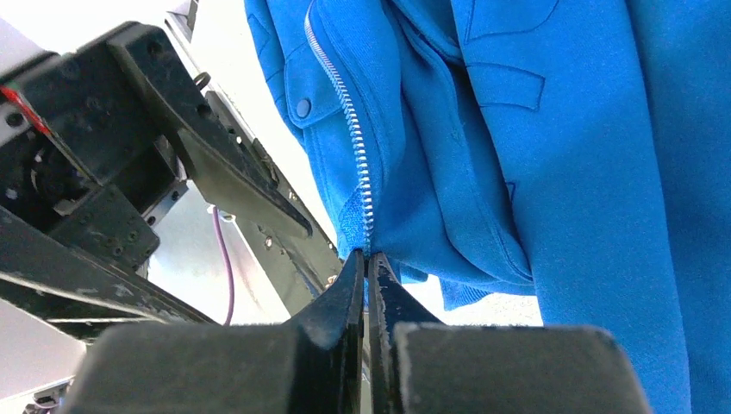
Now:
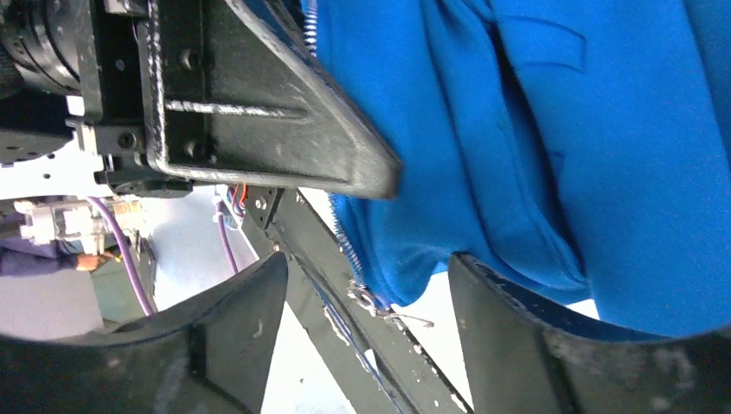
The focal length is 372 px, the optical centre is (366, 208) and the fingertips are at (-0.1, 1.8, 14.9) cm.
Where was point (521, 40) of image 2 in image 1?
[486, 83]
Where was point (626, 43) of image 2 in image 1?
[580, 83]
